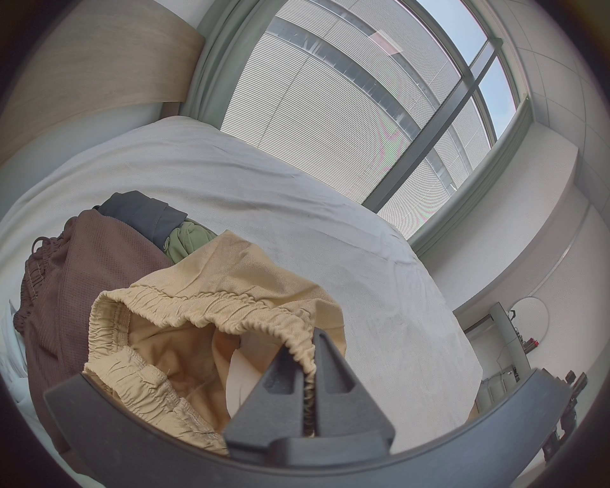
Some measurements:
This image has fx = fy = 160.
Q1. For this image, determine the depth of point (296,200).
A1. 61.2 centimetres

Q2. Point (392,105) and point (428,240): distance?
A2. 142.7 centimetres

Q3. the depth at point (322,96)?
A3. 84.0 centimetres

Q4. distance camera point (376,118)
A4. 97.5 centimetres

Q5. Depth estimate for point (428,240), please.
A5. 160.7 centimetres

